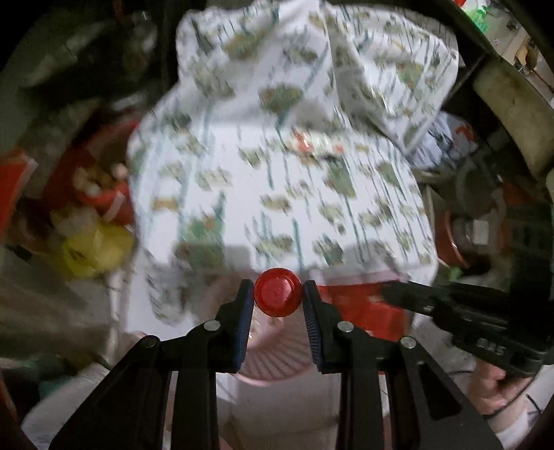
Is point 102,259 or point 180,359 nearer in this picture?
point 180,359

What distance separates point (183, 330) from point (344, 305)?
0.469 metres

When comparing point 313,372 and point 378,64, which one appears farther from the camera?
point 313,372

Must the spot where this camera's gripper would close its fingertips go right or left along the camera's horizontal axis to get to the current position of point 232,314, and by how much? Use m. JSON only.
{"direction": "left", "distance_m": 0.019}

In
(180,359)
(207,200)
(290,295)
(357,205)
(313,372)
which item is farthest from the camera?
(313,372)

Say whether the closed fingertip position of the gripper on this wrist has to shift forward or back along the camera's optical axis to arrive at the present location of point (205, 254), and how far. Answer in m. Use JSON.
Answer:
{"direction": "forward", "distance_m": 0.118}

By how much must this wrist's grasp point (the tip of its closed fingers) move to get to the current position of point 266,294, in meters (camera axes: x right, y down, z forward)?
(-0.005, 0.003, -0.009)

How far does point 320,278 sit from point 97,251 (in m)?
0.421

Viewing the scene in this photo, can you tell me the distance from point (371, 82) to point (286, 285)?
1.377 feet

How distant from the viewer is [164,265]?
0.761 feet

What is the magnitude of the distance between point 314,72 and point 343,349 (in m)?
0.346

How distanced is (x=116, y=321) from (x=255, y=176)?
19.41 inches

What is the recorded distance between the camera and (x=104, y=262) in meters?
0.336

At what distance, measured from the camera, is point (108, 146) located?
34.8 cm

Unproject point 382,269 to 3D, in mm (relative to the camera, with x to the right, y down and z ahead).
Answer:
(173, 62, 311)

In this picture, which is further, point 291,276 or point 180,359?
point 291,276

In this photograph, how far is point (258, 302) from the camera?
12.2 cm

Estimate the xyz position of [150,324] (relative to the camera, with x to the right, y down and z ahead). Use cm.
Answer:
(-33.4, 24.9, 45.5)

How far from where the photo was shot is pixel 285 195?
31.7 cm

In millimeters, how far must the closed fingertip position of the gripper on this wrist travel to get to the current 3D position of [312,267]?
159

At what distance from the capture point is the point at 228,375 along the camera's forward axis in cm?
46.1

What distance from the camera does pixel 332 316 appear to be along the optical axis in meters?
0.087

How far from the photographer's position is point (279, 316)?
0.122 meters

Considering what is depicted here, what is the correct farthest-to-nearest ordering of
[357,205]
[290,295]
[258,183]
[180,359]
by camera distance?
[357,205]
[258,183]
[290,295]
[180,359]

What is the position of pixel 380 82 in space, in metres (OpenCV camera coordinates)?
(0.211, -0.300, 0.313)

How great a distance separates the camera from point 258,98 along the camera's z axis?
0.972 ft

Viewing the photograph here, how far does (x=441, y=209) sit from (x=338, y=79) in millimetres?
591
